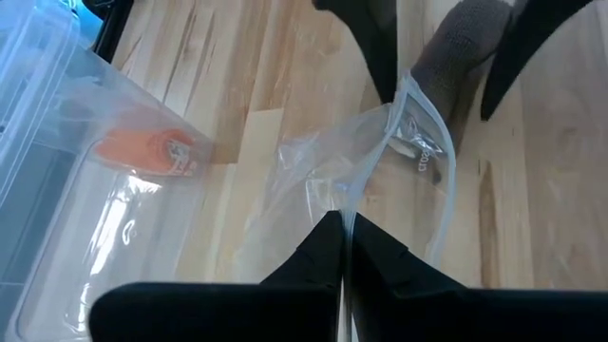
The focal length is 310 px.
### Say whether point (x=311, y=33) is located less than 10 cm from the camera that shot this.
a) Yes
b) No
b

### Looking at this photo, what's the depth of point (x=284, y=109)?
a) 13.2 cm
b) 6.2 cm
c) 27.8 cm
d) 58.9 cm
c

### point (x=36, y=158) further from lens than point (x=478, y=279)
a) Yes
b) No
a

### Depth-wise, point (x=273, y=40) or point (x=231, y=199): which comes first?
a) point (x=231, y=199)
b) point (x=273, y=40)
a

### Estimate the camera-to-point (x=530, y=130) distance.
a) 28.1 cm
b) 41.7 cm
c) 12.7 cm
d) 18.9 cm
d

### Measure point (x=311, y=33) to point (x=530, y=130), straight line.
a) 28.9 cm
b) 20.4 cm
b

